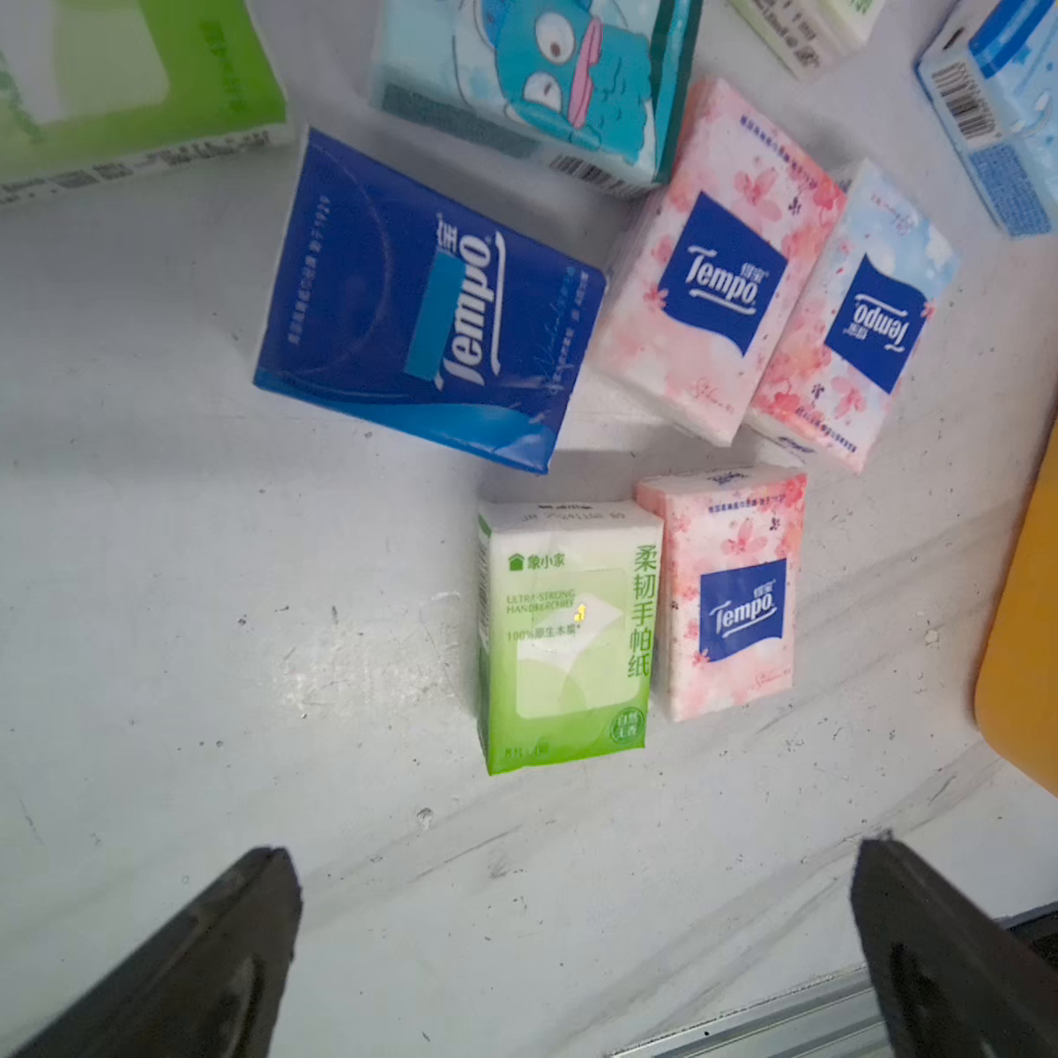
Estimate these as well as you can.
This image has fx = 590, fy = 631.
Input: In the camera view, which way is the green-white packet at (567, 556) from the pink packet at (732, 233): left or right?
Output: left
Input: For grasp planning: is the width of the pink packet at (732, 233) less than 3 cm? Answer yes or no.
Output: no
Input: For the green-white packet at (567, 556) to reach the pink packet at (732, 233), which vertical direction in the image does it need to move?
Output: up
